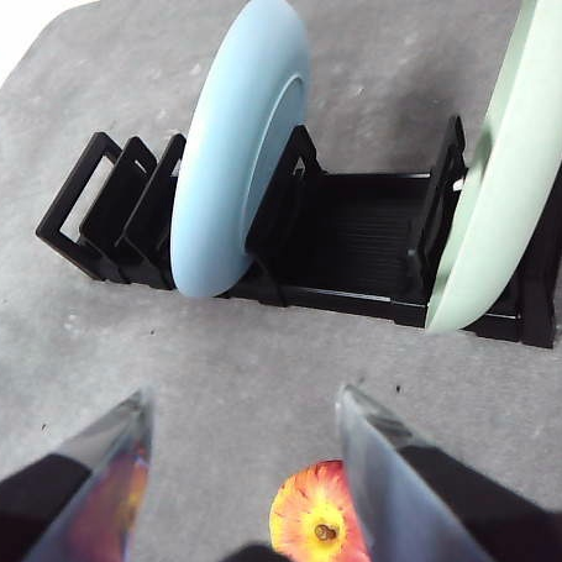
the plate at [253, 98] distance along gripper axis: 7.4 inches
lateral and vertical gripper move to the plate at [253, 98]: 0.1 inches to the right, then 2.5 inches up
